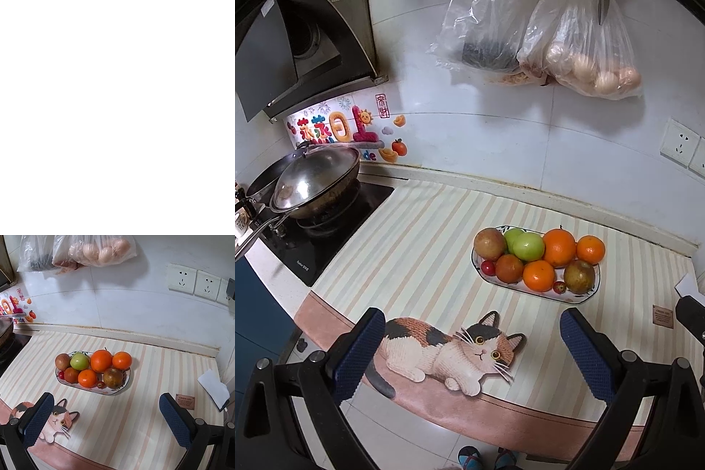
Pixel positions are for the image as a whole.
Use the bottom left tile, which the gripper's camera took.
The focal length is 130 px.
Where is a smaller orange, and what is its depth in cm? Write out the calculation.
Position in the image: (122, 360)
Edges: (112, 356), (131, 364)
Size in the image = √((131 - 112)² + (364 - 356)²) = 21 px
Real size ≈ 6.4 cm
Distance = focal length × real size / size in the image = 130 × 6.4 / 21 = 39.6 cm
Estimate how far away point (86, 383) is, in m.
0.39
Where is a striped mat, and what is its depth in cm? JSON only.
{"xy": [149, 403], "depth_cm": 36.7}
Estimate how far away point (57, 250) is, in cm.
24.3
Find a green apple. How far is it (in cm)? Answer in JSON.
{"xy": [79, 361], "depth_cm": 40.5}
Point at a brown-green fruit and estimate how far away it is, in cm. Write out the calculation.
Position in the image: (113, 378)
Edges: (103, 376), (123, 379)
Size in the image = √((123 - 103)² + (379 - 376)²) = 20 px
Real size ≈ 6.2 cm
Distance = focal length × real size / size in the image = 130 × 6.2 / 20 = 40.3 cm
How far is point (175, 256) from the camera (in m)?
0.25
